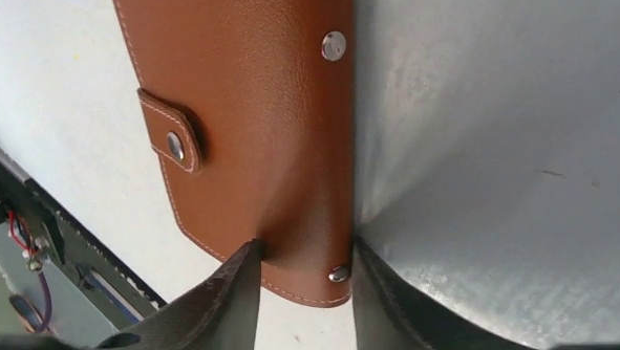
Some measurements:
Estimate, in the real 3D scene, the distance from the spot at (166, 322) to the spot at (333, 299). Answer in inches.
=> 3.3 in
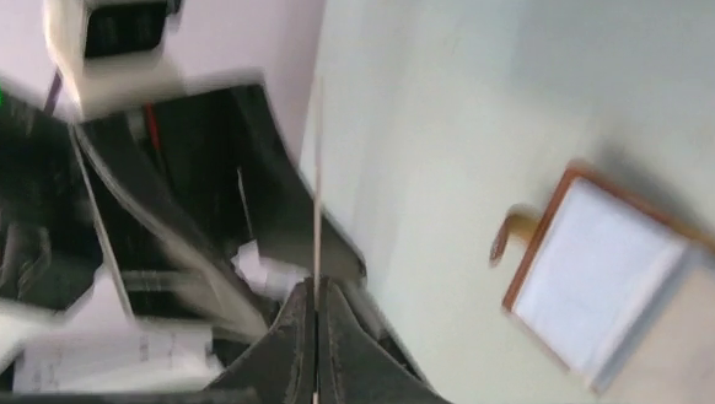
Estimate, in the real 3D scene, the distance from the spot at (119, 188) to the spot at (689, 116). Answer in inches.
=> 9.8 in
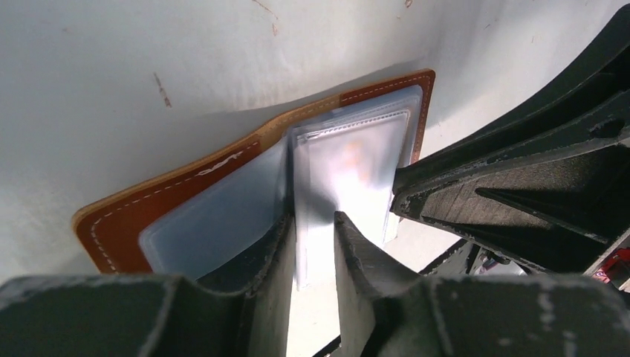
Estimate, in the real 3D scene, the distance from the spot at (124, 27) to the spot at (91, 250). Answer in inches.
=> 2.7 in
